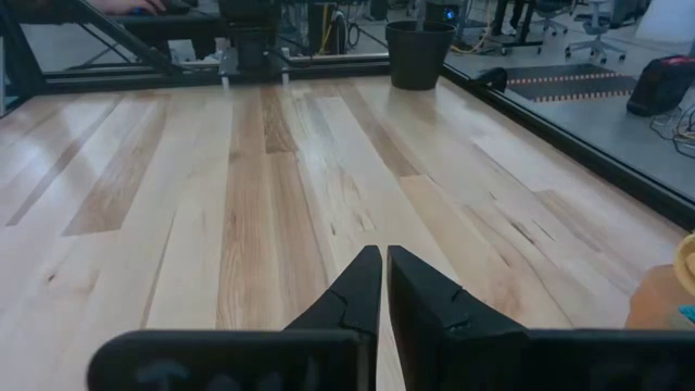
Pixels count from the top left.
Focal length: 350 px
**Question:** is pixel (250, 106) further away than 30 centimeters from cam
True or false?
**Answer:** True.

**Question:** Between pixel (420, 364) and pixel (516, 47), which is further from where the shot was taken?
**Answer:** Pixel (516, 47).

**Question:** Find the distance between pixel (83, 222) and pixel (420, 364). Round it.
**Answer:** 35 centimeters.

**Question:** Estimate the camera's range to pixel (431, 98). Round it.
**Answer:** 59 centimeters.

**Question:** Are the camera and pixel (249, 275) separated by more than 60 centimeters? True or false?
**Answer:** False.

